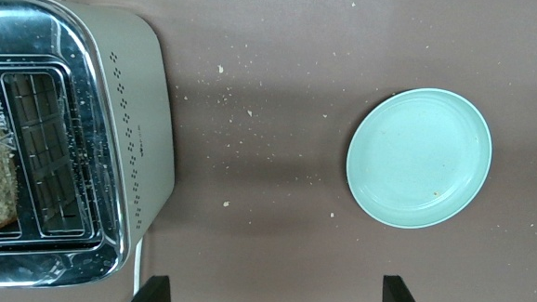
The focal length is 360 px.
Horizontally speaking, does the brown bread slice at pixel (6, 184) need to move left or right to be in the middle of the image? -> right
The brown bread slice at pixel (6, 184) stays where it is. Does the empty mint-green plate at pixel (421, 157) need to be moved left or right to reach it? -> left
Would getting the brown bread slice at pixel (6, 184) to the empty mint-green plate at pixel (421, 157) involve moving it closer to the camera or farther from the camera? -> farther
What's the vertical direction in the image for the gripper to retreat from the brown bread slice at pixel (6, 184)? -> down
